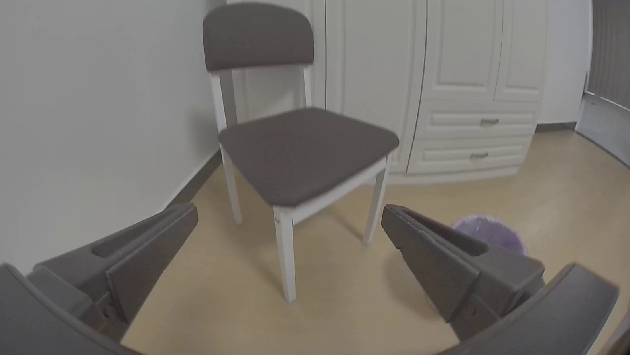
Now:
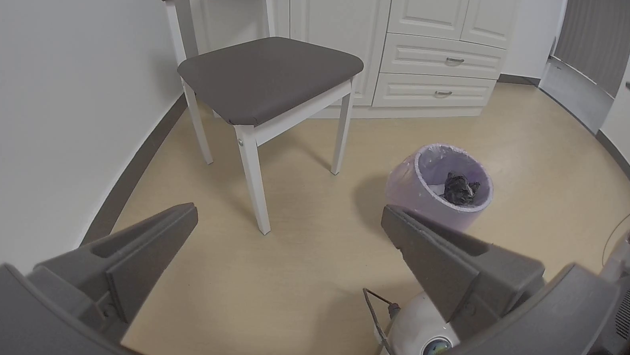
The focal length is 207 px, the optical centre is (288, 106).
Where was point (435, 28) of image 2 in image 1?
[468, 91]
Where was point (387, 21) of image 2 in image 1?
[420, 88]
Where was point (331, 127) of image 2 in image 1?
[365, 195]
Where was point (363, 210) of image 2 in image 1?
[394, 283]
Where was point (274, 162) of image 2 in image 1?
[305, 229]
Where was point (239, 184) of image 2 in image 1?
[268, 250]
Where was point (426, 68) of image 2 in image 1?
[461, 131]
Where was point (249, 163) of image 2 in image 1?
[283, 238]
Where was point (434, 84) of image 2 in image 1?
[470, 147]
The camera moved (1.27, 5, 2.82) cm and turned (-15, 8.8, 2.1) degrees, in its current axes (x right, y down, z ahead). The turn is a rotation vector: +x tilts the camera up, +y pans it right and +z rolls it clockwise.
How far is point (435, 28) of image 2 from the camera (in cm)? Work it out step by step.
Same point in image 1: (468, 91)
Lens distortion: too large to triangulate
Estimated depth ≈ 75.7 cm
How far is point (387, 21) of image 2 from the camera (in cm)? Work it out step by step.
Same point in image 1: (420, 88)
Lens distortion: too large to triangulate
Estimated depth ≈ 75.7 cm
